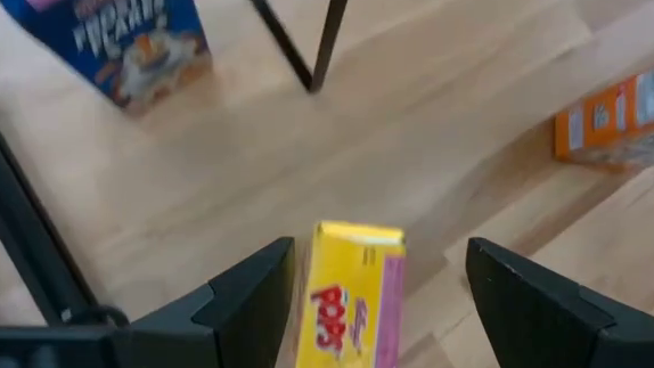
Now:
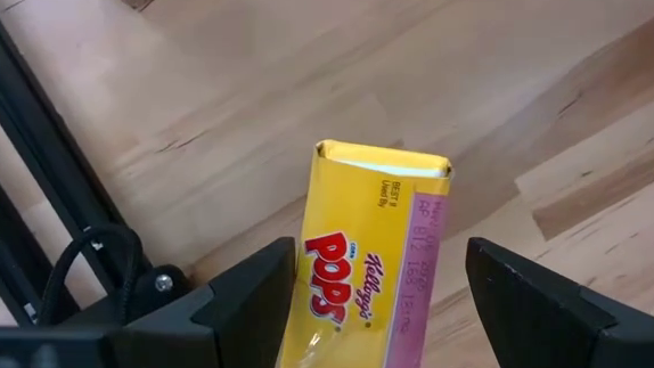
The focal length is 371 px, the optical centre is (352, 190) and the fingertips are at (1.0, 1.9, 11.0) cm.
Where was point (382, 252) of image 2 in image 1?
[366, 297]
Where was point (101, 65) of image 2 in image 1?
[93, 165]
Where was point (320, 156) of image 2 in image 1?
[319, 231]
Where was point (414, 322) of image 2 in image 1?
[390, 348]
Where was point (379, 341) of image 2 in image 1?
[367, 364]
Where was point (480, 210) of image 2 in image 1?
[421, 277]
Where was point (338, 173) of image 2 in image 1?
[333, 242]
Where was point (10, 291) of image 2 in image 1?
out of view
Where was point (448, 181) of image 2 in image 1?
[404, 247]
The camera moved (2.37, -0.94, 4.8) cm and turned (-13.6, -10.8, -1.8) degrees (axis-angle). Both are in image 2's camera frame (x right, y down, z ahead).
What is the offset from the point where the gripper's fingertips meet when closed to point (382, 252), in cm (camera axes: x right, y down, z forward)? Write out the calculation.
In image 1: (366, 297)
Lens distortion: small
Corrected for the turn = (366, 297) rotated by (13.6, 10.8, 1.8) degrees = (434, 209)
Parallax in x = 434 - 382 = 52 px
Pixels from centre = 434 - 352 = 82 px
Depth = (focal length * move right - pixels from centre * move ahead) / parallax = (371 * 2.37 - 82 * 4.8) / 52 = (879.27 - 393.6) / 52 = 485.67 / 52 = 9.3 cm
Right of the camera = (x - centre x) * depth / focal length = (382 - 352) * 9.3 / 371 = 0.8 cm
Down from the camera = (y - centre y) * depth / focal length = (252 - 190) * 9.3 / 371 = 1.6 cm
From the fingertips = (right, down, depth) - fingertips = (0.8, 1.6, 9.3) - (1.0, 1.9, 11.0) = (-0.2, -0.3, -1.7) cm
Is that point where the fingertips would close? yes
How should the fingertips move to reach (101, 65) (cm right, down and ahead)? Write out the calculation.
In image 1: (93, 165)
Lens distortion: small
Corrected for the turn = (93, 165) rotated by (13.6, 10.8, 1.8) degrees = (179, 74)
Parallax in x = 179 - 101 = 78 px
Pixels from centre = 179 - 352 = -173 px
Depth = (focal length * move right - pixels from centre * move ahead) / parallax = (371 * 2.37 - (-173) * 4.8) / 78 = (879.27 - (-830.4)) / 78 = 1709.67 / 78 = 21.9 cm
Right of the camera: about -15.0 cm
Down from the camera: about -7.5 cm
From the fingertips = (right, down, depth) - fingertips = (-15.0, -7.5, 21.9) - (1.0, 1.9, 11.0) = (-16.0, -9.4, 10.9) cm
Is that point where the fingertips would close? no
